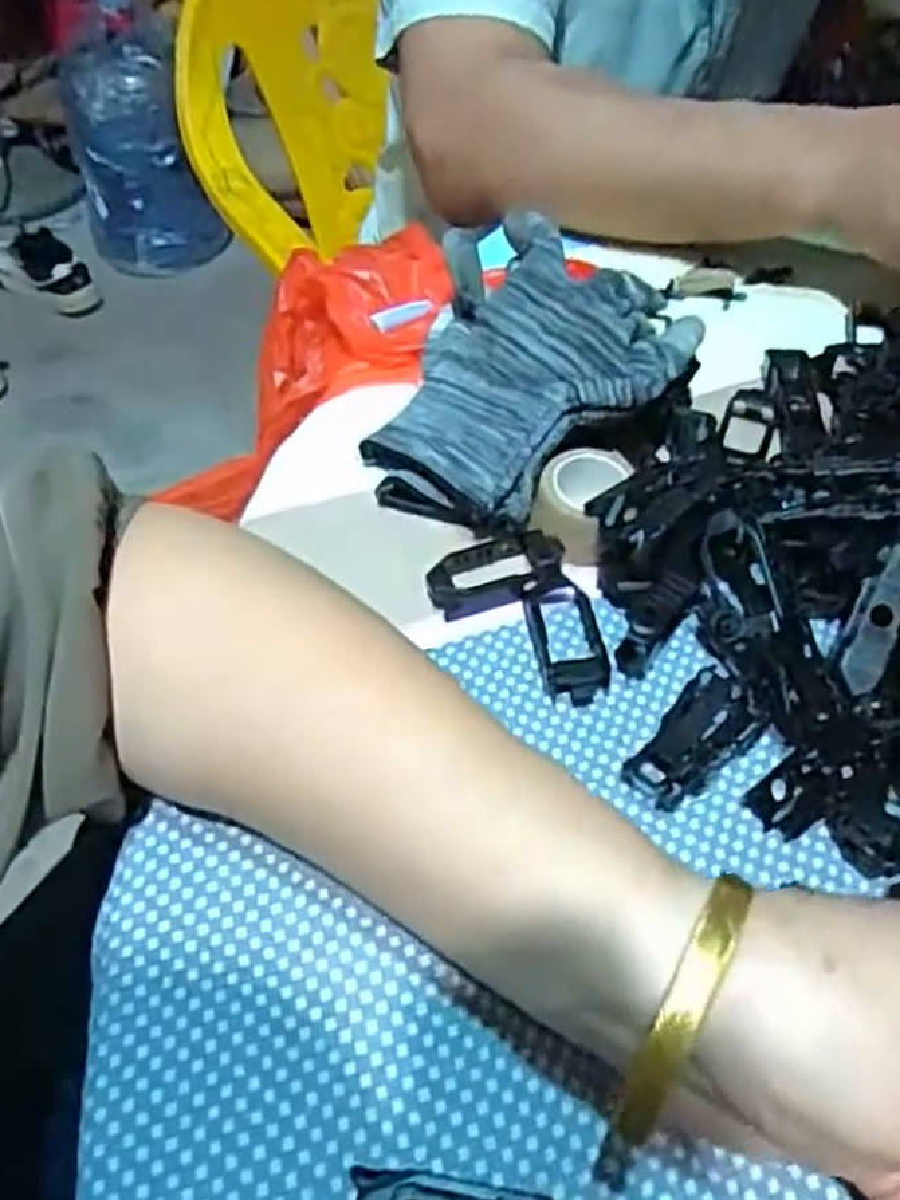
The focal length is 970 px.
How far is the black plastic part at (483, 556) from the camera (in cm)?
34.8
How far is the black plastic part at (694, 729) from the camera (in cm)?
30.3
